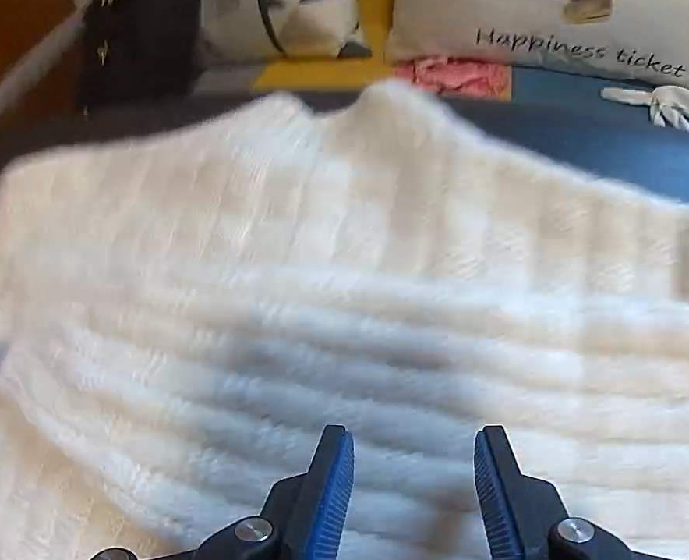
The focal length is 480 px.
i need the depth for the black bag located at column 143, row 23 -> 56.0 cm
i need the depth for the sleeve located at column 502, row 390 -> 14.0 cm
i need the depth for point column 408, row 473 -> 13.3 cm
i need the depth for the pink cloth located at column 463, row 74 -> 56.2 cm
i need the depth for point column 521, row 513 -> 7.5 cm
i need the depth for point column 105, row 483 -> 15.2 cm
